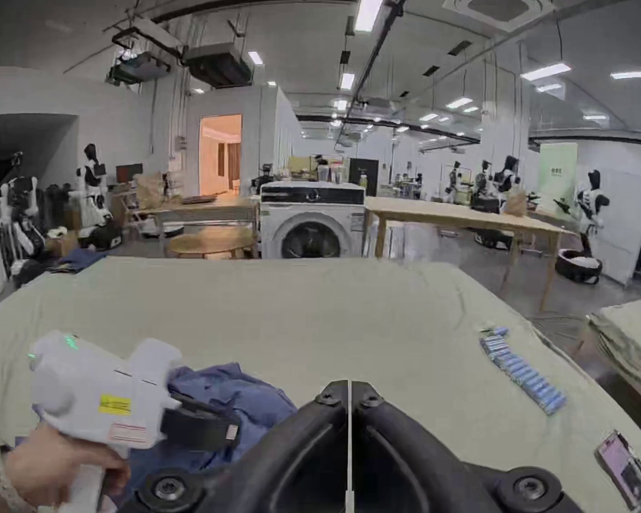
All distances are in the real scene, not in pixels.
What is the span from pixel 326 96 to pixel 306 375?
8.684 m

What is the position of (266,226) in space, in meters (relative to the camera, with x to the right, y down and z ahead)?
(-0.311, -0.172, 1.448)

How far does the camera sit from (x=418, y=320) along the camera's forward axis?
0.620 m

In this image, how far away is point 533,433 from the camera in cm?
25.6

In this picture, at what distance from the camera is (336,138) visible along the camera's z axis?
24.290 ft

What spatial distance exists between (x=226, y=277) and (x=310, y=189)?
28.69 inches

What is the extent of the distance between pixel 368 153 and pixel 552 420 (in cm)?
796.9

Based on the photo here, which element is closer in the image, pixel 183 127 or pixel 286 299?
pixel 286 299

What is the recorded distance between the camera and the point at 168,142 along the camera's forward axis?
16.506 feet

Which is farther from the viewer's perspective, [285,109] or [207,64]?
[285,109]

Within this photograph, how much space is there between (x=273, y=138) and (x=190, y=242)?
4.879 m

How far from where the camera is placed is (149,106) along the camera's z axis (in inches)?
182.33

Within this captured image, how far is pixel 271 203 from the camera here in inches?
55.33

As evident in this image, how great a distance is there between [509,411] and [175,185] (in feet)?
7.201

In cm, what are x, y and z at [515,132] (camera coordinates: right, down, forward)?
(468.8, -318.9, 466.9)

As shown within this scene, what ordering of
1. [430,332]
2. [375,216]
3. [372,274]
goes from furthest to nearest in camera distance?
[375,216] > [372,274] > [430,332]

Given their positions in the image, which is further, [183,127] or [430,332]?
[183,127]

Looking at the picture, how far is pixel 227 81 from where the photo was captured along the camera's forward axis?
4975 mm

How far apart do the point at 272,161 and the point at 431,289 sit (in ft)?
19.577

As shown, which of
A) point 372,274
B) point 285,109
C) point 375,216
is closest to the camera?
point 372,274

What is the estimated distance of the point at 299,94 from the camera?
7.326 meters

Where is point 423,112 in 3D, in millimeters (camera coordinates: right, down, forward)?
(3280, -4816, 7238)

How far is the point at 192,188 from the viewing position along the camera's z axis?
6.012m
